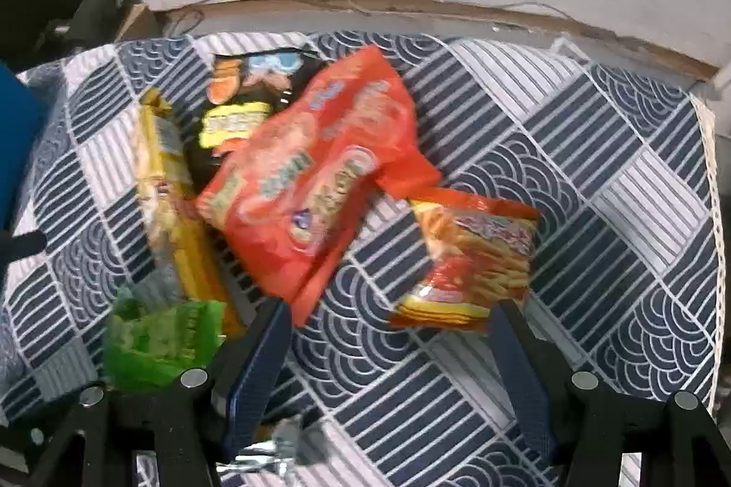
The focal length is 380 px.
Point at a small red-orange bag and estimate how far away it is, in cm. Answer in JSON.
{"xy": [289, 198], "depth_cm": 21.1}
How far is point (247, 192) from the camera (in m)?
0.212
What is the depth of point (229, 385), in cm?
7.1
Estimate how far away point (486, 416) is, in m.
0.200
